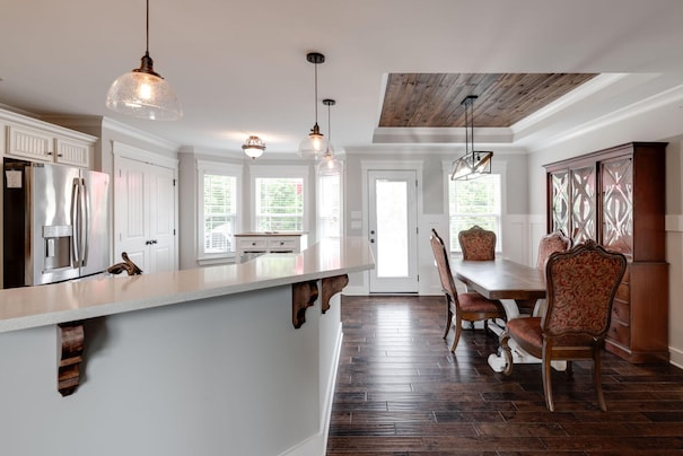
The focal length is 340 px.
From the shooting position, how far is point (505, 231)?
5.44 meters

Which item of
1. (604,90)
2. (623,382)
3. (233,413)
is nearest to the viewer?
(233,413)

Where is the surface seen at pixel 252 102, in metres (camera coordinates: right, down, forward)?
(-0.88, -1.24, 3.37)

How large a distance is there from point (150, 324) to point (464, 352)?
2.83 metres

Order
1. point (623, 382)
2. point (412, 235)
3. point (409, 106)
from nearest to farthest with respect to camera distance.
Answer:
point (623, 382), point (409, 106), point (412, 235)

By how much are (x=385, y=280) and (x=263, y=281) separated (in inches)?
171

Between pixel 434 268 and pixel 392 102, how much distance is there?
9.22 ft

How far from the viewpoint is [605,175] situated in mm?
3300

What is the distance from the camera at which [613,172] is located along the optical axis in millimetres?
3204

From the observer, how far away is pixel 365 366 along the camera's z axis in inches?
116

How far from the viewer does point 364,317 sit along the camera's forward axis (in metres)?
4.36

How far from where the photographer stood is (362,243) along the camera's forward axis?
311 centimetres

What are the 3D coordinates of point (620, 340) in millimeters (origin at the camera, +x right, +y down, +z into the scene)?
(2566, 1033, 3078)

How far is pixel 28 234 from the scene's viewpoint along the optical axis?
2.89 metres

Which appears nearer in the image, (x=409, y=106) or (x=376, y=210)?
(x=409, y=106)

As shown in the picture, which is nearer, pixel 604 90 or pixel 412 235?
pixel 604 90

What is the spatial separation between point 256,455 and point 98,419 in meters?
0.71

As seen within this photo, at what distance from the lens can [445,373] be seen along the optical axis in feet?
9.18

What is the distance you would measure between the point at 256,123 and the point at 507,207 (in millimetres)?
4033

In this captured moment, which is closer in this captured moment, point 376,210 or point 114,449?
point 114,449

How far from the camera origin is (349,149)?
17.8 feet

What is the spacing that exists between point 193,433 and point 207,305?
51cm

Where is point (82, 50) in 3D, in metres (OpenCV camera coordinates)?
(-1.76, -1.21, 2.35)
